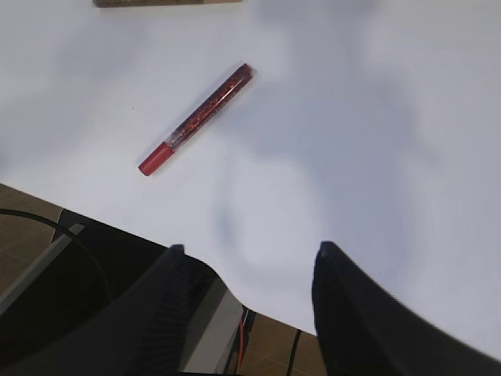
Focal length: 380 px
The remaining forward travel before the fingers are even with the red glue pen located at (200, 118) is 22.2cm.
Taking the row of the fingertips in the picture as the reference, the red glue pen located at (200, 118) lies above it.
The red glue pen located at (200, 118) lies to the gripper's left.
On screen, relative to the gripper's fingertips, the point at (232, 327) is lower.
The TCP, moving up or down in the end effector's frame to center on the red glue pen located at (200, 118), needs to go 2.1cm down.
